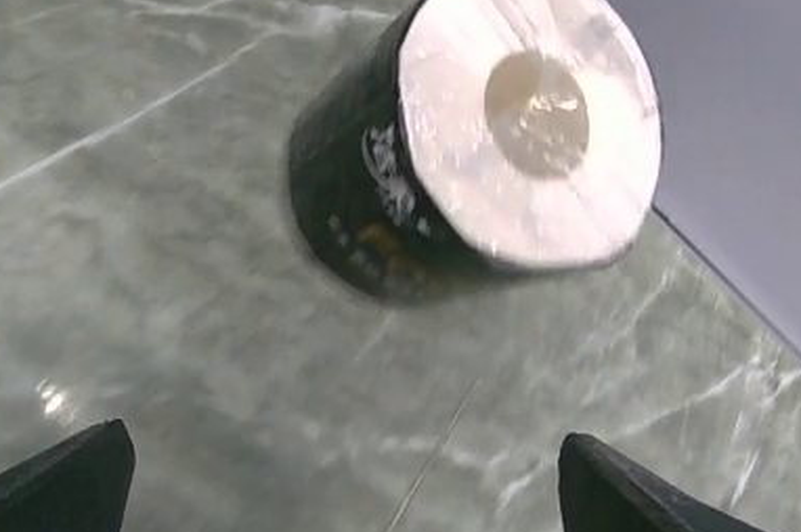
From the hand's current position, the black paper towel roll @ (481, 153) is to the right.
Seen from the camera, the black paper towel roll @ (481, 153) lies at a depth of 9.5 inches.
